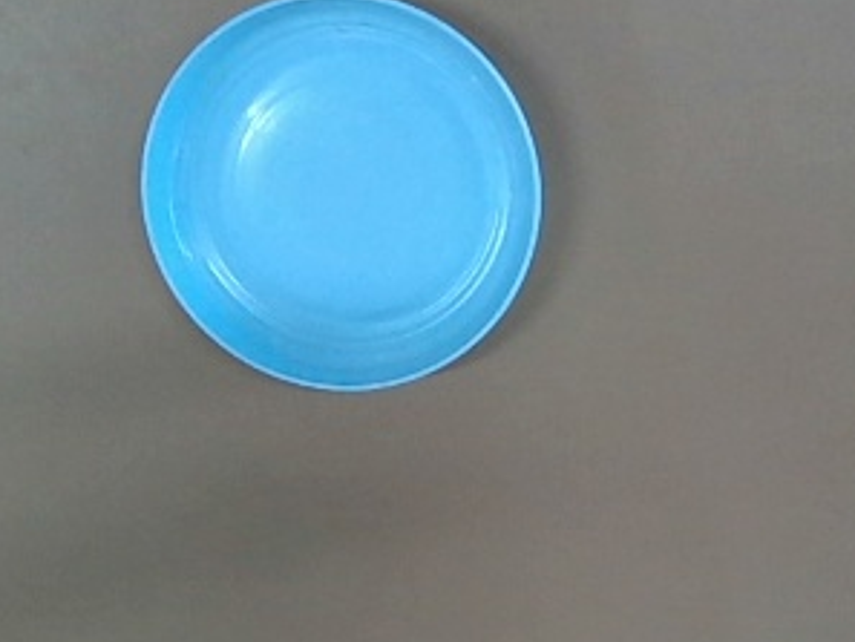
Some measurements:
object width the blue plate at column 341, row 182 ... 20.0 cm
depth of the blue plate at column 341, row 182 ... 57.0 cm
